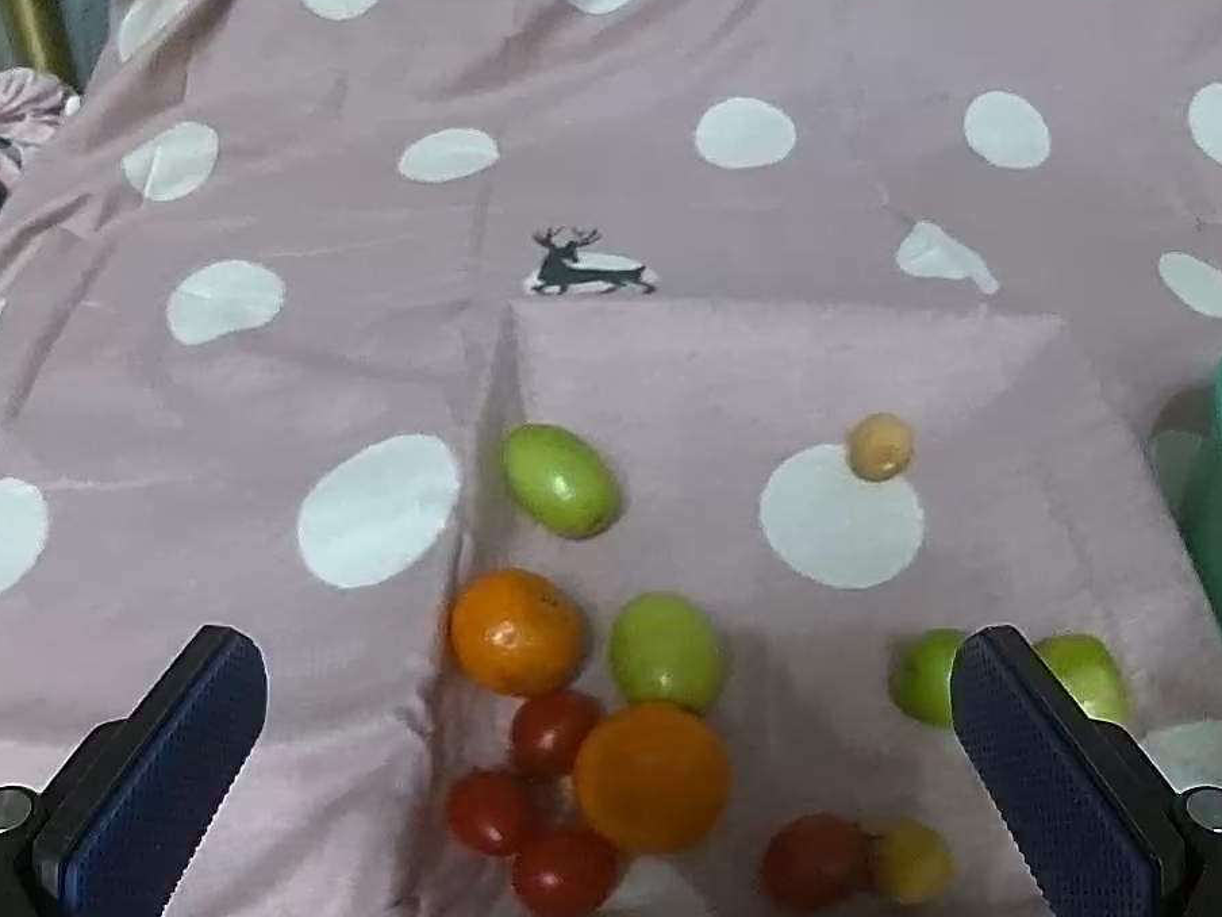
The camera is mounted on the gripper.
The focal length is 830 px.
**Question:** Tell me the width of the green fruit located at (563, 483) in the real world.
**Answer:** 35 mm

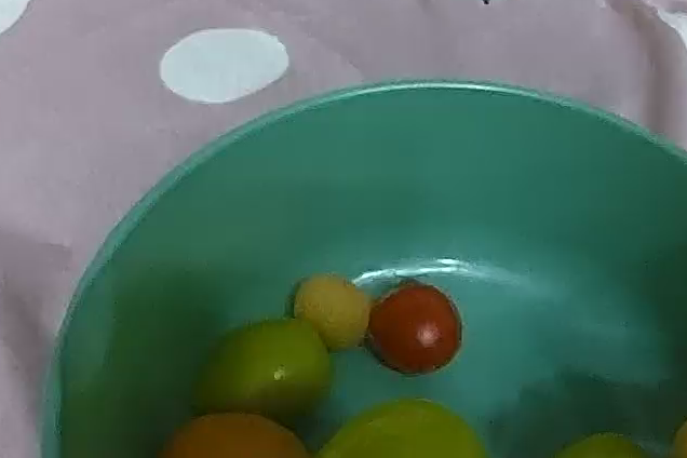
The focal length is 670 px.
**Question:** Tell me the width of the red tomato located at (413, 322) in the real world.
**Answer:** 30 mm

